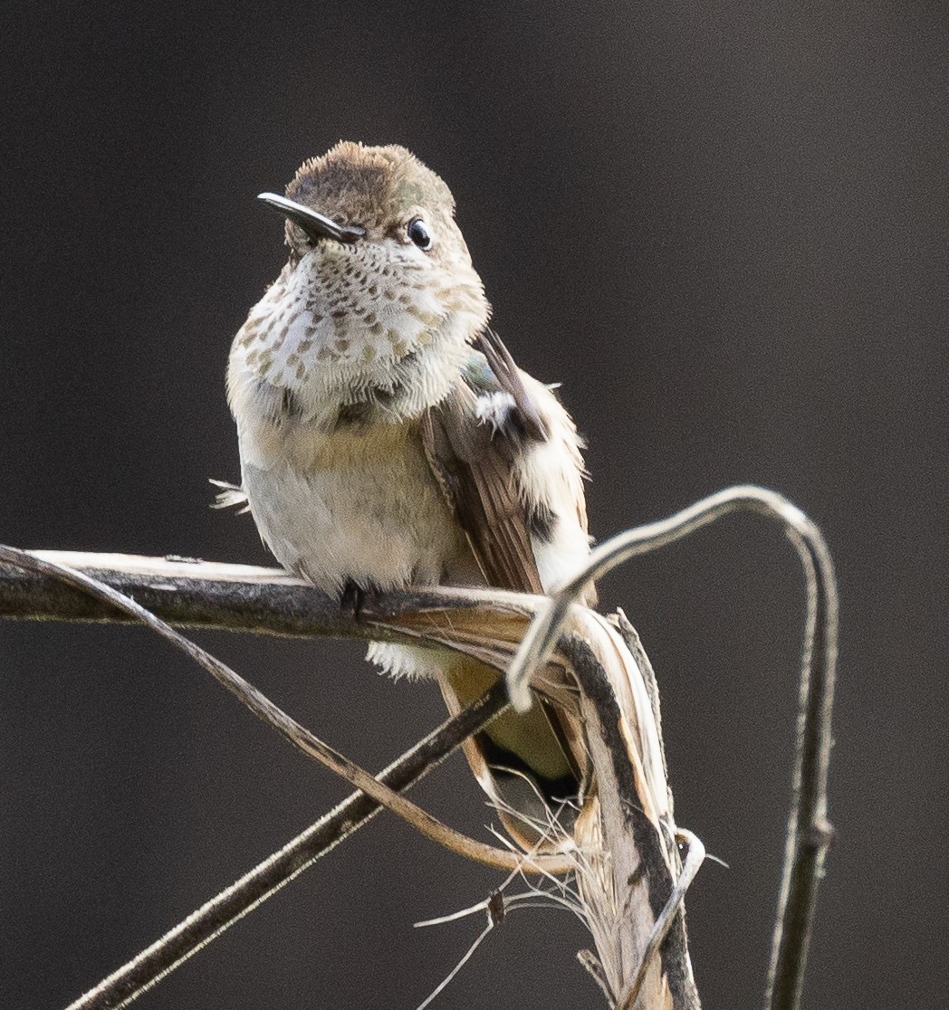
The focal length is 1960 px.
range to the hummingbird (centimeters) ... 19.4
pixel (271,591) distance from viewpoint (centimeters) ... 17.8
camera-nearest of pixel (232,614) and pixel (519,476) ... pixel (232,614)
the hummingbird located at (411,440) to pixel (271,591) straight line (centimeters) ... 2.5
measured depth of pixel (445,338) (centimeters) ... 19.5
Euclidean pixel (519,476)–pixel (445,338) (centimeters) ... 1.7
